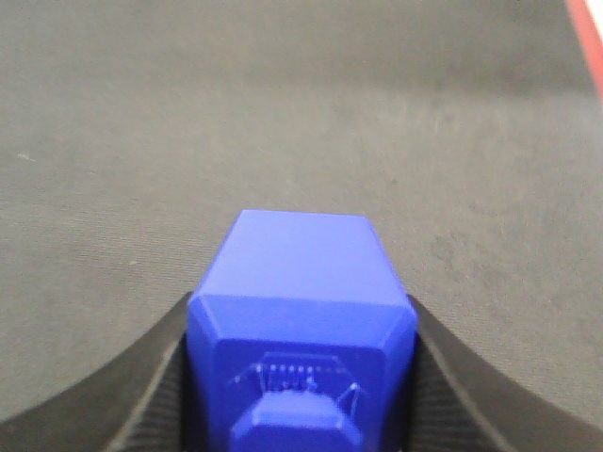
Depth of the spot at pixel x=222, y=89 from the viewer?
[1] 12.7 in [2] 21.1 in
[2]

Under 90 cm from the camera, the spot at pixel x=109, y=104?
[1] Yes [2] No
[1]

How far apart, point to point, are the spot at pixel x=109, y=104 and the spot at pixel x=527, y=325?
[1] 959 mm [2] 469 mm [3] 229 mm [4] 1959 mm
[2]

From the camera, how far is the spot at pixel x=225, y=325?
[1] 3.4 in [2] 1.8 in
[1]

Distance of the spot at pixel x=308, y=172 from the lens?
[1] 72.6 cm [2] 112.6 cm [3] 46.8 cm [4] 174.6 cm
[3]

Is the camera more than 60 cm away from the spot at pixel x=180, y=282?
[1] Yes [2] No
[2]

